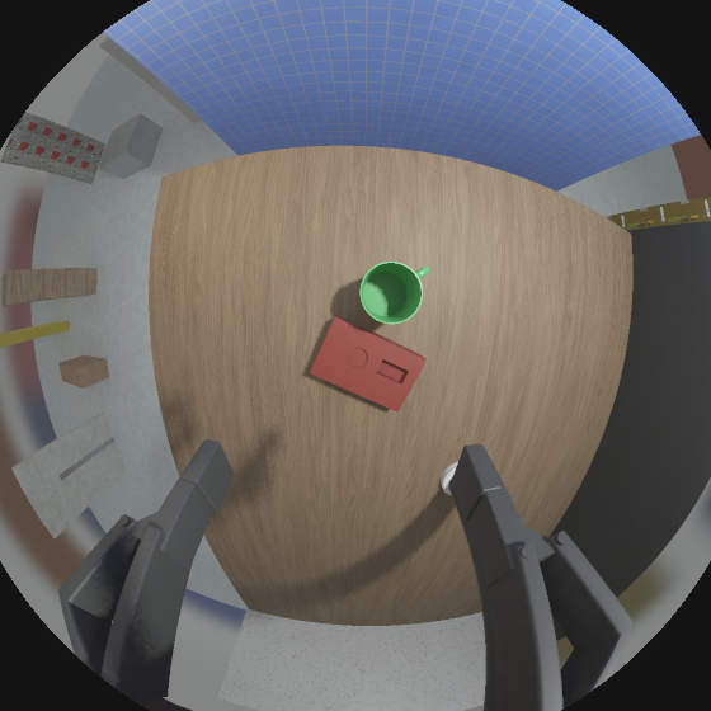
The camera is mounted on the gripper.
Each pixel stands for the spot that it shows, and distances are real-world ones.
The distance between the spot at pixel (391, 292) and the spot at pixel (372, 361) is 0.115 m.
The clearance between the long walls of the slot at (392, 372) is 0.024 m.
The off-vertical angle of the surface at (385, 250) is 90°.
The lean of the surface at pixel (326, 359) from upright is 90°.
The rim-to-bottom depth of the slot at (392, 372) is 0.015 m.
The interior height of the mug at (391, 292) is 0.093 m.
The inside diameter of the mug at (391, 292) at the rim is 0.076 m.
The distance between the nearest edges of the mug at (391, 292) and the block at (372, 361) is 0.025 m.
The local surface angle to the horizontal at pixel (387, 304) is 0°.
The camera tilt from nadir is 13°.
